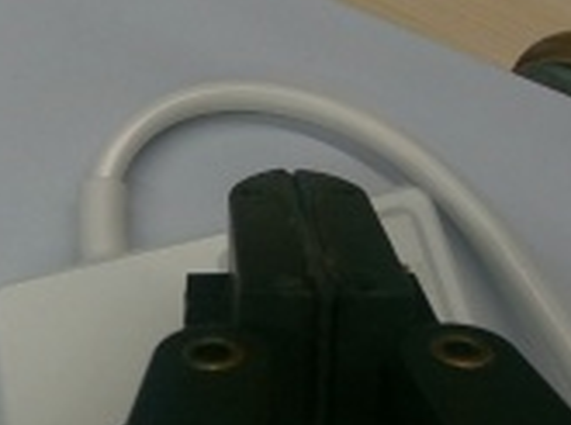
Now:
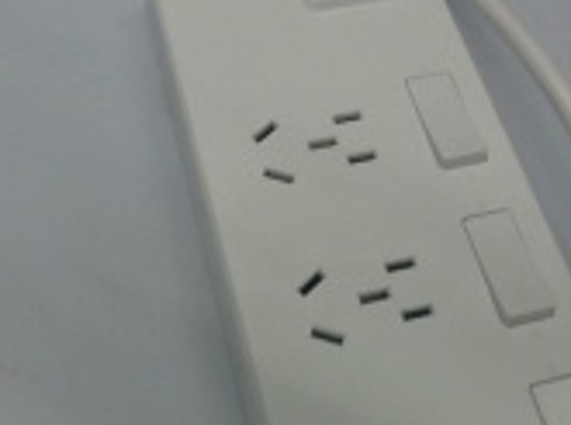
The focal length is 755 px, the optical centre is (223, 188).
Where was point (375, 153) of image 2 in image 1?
out of view
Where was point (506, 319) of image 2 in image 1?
out of view
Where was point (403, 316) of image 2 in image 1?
out of view
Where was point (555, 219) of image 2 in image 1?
out of view
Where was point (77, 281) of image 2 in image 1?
out of view
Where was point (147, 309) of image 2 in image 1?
out of view
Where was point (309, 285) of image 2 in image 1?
out of view
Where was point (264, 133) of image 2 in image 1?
out of view
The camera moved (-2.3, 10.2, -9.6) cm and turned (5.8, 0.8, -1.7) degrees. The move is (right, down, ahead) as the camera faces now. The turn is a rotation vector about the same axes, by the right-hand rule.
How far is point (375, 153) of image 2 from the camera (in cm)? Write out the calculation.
Same point in image 1: out of view, so can't triangulate
Depth by eye ≈ 19.9 cm
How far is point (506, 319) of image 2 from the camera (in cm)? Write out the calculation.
Same point in image 1: out of view, so can't triangulate
Depth by eye ≈ 17.9 cm
